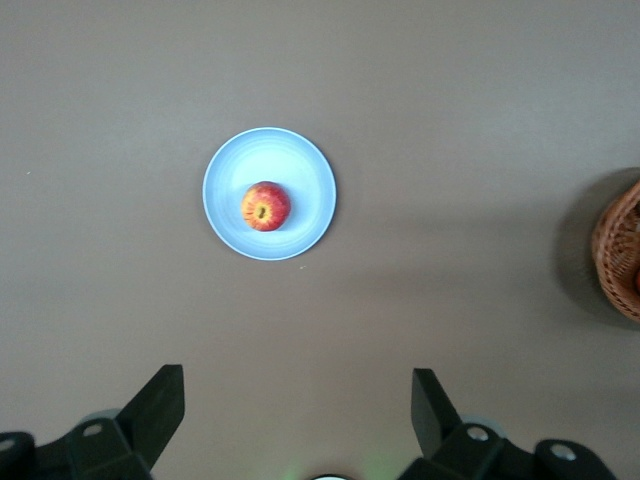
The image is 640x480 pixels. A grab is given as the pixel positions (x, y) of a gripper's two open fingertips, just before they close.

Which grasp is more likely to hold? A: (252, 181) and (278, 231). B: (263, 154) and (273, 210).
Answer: A

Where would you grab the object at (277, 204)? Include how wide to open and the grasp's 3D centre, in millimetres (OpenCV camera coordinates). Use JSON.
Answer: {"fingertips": [[252, 178], [281, 232]], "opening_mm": 90, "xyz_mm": [-83, -57, 576]}

